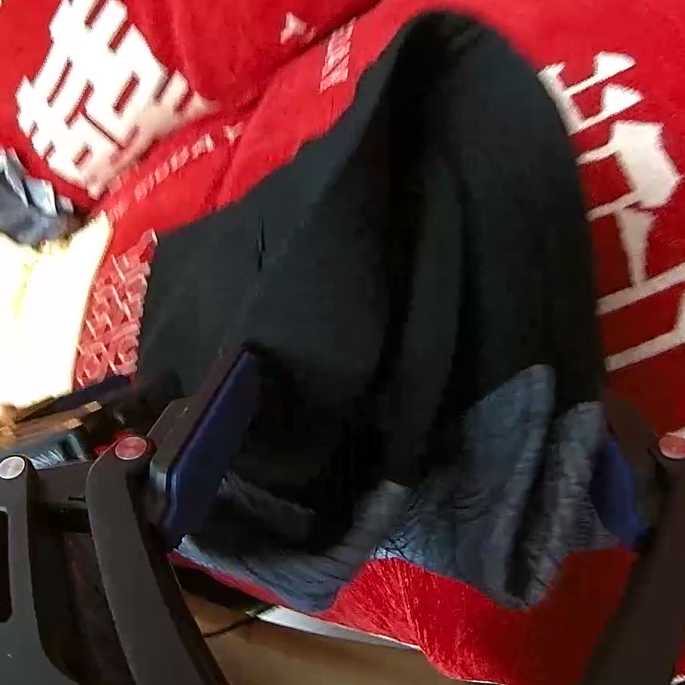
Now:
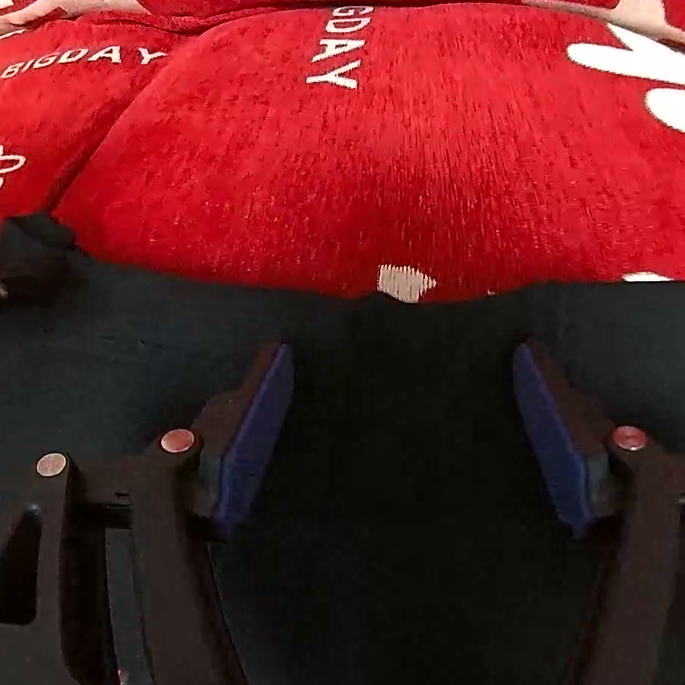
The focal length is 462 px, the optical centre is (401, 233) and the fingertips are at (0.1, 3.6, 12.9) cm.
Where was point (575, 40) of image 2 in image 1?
out of view
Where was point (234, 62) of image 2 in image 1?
[279, 104]
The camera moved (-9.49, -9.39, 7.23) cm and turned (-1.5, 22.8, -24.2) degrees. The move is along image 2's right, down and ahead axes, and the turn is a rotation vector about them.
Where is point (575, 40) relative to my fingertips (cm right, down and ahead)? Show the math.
In image 1: out of view, so can't triangulate
Depth by eye ≈ 28.6 cm
Right of the camera ≈ 12.2 cm
Down from the camera ≈ -13.5 cm
From the fingertips = (right, down, depth) - fingertips = (12.2, -13.5, 28.6) - (0.1, 3.6, 12.9) = (12.1, -17.1, 15.7) cm
Between the fingers? no
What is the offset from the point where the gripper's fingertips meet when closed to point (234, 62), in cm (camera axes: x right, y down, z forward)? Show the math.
In image 1: (279, 104)
Lens distortion: too large to triangulate
Depth by eye ≈ 29.5 cm
Right of the camera ≈ -11.8 cm
Down from the camera ≈ -12.1 cm
From the fingertips = (right, down, depth) - fingertips = (-11.8, -12.1, 29.5) - (0.1, 3.6, 12.9) = (-11.9, -15.7, 16.6) cm
Between the fingers? no
